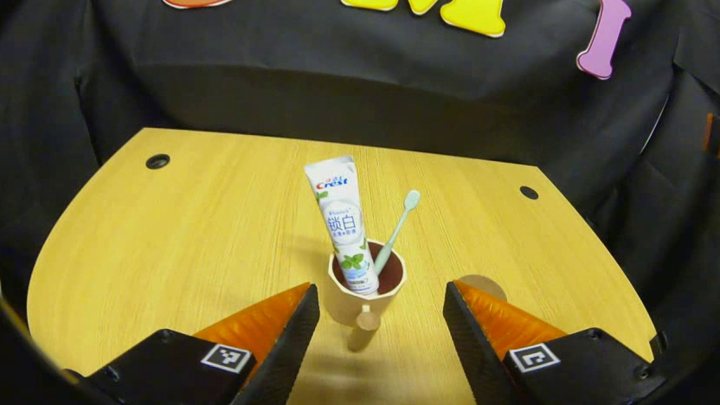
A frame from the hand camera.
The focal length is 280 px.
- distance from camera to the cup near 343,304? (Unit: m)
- 0.244 m
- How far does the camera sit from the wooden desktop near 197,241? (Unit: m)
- 0.326 m
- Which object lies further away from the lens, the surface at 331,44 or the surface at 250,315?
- the surface at 331,44
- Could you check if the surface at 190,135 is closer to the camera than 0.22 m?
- no
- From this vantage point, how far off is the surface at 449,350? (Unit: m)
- 0.256 m
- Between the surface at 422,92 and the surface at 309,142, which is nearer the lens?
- the surface at 422,92
